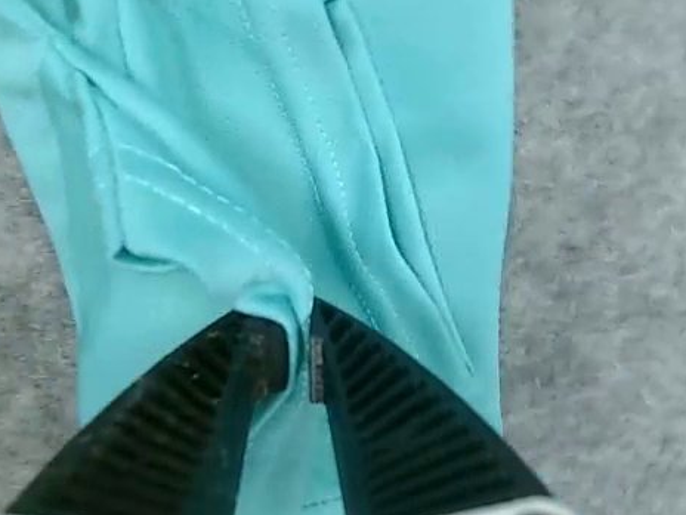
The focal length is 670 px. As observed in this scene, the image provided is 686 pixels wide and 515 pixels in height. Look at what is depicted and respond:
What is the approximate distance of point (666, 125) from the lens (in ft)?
0.533

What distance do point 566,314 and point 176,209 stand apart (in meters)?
0.110

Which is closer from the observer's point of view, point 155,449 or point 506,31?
point 155,449

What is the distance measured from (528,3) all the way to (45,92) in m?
0.105

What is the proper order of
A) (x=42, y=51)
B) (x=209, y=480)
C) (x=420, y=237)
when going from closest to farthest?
(x=209, y=480) < (x=42, y=51) < (x=420, y=237)

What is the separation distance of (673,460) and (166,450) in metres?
0.184

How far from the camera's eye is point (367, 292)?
0.531 ft

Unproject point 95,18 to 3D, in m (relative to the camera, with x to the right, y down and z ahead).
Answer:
(-0.050, -0.048, 0.132)

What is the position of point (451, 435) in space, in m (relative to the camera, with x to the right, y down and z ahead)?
(0.015, 0.025, 0.096)

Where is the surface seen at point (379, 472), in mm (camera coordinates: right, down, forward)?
(5, 29, 91)

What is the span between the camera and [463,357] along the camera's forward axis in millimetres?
177

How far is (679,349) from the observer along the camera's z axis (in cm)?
19.7

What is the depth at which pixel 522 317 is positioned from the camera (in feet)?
0.610

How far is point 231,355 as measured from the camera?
0.115 meters

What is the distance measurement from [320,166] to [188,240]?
0.033 m

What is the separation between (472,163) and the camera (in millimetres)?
156

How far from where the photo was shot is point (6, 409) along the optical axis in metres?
0.185

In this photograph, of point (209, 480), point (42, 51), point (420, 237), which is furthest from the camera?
point (420, 237)

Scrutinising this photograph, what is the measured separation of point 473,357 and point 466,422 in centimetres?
8.5

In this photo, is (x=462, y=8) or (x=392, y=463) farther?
(x=462, y=8)

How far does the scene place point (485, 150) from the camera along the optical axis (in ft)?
0.507

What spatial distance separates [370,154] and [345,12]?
0.101ft

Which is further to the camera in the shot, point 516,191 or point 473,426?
point 516,191
